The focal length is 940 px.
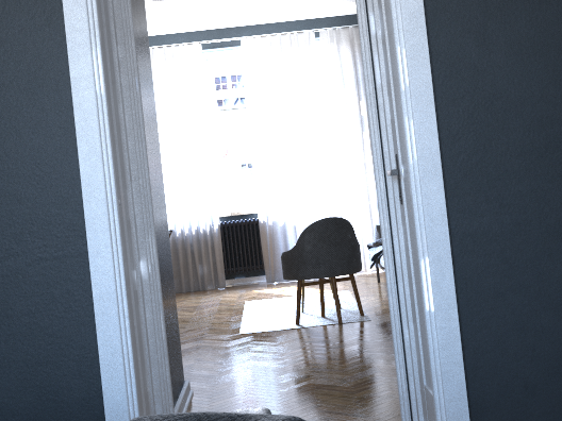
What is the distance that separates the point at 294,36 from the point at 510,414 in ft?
25.9

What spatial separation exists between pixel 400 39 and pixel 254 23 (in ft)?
25.6

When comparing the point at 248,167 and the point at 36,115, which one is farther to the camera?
the point at 248,167

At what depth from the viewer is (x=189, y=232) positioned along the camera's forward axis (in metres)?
10.6

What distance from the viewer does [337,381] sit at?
519 cm

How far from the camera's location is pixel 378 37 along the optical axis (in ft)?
13.0

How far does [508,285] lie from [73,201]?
145cm

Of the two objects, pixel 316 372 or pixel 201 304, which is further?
pixel 201 304

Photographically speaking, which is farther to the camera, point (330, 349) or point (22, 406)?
point (330, 349)

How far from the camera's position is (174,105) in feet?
34.6

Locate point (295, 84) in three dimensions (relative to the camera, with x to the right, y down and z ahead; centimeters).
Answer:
(16, -141, 1052)

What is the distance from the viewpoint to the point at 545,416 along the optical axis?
3138 millimetres

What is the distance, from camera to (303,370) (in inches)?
219

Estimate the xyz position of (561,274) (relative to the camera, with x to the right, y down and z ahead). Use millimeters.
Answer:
(921, 210, 3129)

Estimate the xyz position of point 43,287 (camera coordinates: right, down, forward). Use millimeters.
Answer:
(-781, 252, 3102)

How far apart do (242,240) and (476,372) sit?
25.4 ft

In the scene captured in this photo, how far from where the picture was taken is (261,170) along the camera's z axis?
34.6 feet

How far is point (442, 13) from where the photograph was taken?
310 centimetres

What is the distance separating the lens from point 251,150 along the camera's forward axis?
417 inches

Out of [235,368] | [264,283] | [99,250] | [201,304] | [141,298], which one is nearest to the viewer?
[99,250]

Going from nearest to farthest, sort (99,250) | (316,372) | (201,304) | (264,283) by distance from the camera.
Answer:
(99,250)
(316,372)
(201,304)
(264,283)

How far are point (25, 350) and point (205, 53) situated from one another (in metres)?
8.25

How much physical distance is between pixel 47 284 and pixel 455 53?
1542 mm
